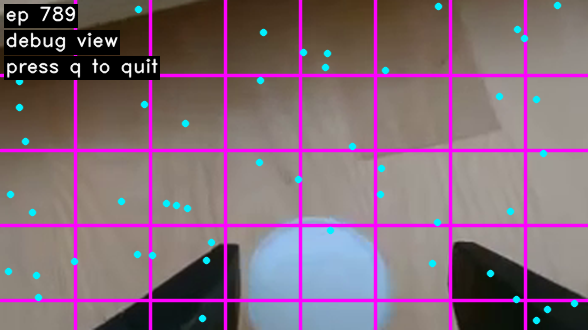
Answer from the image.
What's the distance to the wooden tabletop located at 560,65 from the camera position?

Roughly 184 mm.

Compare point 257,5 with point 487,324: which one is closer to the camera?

Point 487,324.

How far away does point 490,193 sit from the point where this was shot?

Roughly 168 mm.

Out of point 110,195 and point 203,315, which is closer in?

Point 203,315.

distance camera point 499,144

Roughly 173 mm.

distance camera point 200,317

Roughly 75 mm.

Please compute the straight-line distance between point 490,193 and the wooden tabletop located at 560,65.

Roughly 54 mm.

